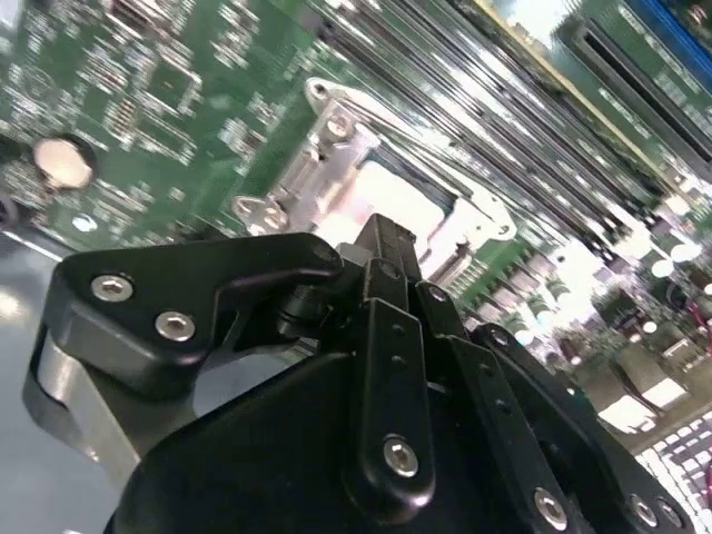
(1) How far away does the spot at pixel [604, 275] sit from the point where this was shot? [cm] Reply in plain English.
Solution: The estimated depth of the spot at pixel [604, 275] from the camera is 20.2 cm.
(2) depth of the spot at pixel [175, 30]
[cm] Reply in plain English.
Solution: The distance from the camera to the spot at pixel [175, 30] is 15.2 cm.
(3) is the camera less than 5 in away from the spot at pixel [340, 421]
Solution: yes
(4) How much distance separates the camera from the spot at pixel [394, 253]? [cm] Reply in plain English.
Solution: From where the picture was taken, the spot at pixel [394, 253] is about 14.2 cm away.
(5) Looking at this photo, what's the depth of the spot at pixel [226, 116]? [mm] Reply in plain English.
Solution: Measured from the camera, the spot at pixel [226, 116] is 167 mm away.
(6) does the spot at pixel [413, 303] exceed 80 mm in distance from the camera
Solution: yes
